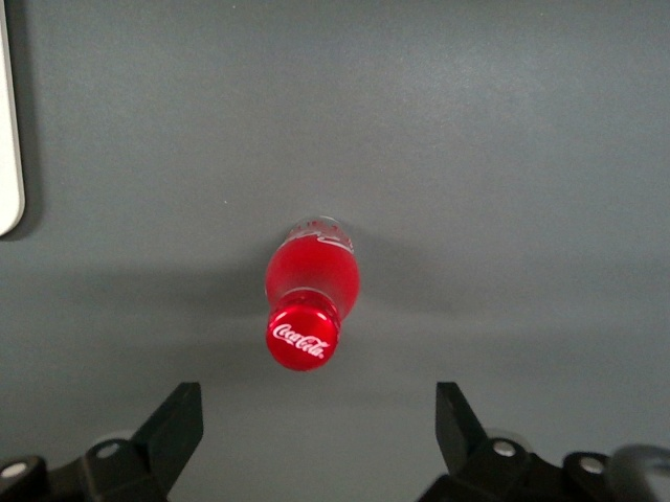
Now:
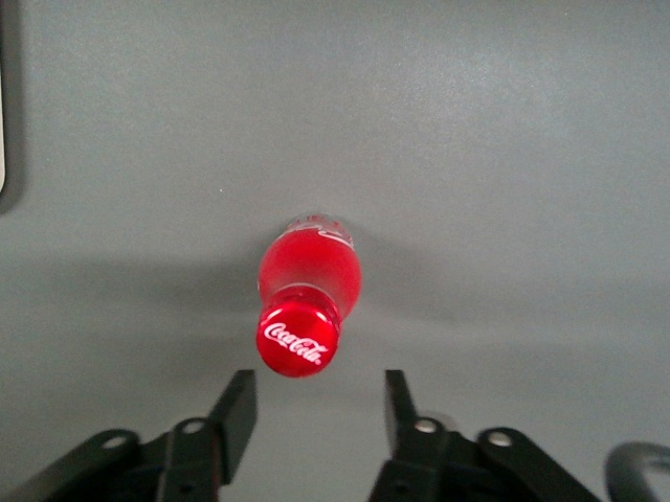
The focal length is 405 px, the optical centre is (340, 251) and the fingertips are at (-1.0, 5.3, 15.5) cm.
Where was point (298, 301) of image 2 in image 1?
[301, 303]
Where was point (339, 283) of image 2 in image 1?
[338, 285]
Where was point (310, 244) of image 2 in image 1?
[310, 250]
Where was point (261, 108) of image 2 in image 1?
[258, 122]
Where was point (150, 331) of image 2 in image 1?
[166, 337]
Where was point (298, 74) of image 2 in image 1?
[291, 88]
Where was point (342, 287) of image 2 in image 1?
[341, 288]
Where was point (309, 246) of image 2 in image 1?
[309, 252]
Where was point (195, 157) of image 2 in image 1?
[199, 172]
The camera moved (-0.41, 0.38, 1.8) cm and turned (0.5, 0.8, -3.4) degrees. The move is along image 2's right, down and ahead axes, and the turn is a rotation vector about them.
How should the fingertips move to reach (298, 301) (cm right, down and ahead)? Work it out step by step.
Match in image 1: (301, 303)
Lens distortion: small
Corrected for the turn = (301, 303) rotated by (-0.5, -0.8, 3.4) degrees = (292, 304)
Shift in x = 292 - 298 = -6 px, too small to triangulate
Estimated depth: about 12.5 cm
Right of the camera = (x - centre x) * depth / focal length = (298 - 340) * 12.5 / 405 = -1.3 cm
Down from the camera = (y - centre y) * depth / focal length = (301 - 251) * 12.5 / 405 = 1.5 cm
From the fingertips = (right, down, depth) - fingertips = (-1.3, 1.5, 12.5) - (-1.0, 5.3, 15.5) = (-0.3, -3.8, -3.0) cm
Between the fingers? no
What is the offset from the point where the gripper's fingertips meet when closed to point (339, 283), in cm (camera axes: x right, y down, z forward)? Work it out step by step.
Match in image 1: (338, 285)
Lens distortion: small
Corrected for the turn = (338, 285) rotated by (-0.5, -0.8, 3.4) degrees = (330, 288)
Shift in x = 330 - 339 = -9 px, too small to triangulate
Estimated depth: about 16.8 cm
Right of the camera = (x - centre x) * depth / focal length = (339 - 340) * 16.8 / 405 = 0.0 cm
Down from the camera = (y - centre y) * depth / focal length = (283 - 251) * 16.8 / 405 = 1.3 cm
From the fingertips = (right, down, depth) - fingertips = (0.0, 1.3, 16.8) - (-1.0, 5.3, 15.5) = (1.0, -4.0, 1.3) cm
Between the fingers? no
